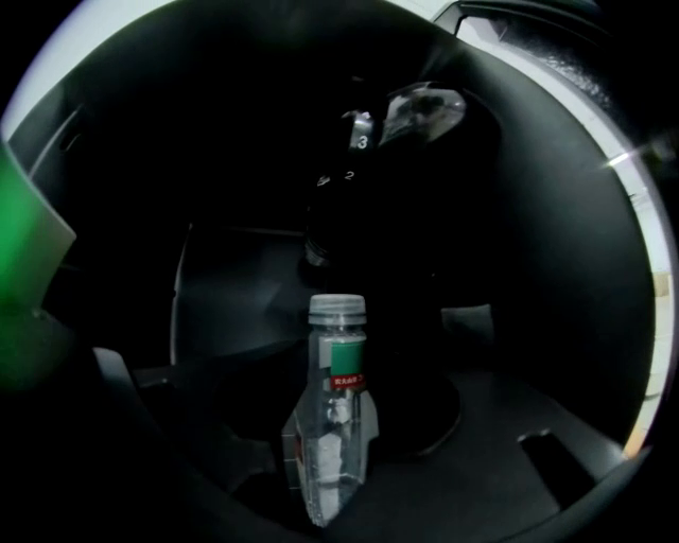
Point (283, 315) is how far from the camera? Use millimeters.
About 254 mm.
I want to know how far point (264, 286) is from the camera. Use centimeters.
About 25.9 cm.
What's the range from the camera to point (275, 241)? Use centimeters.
About 28.5 cm.
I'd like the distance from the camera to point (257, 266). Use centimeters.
About 26.4 cm.
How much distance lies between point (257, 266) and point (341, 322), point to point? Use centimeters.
About 22.7 cm.
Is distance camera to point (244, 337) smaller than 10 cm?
No.
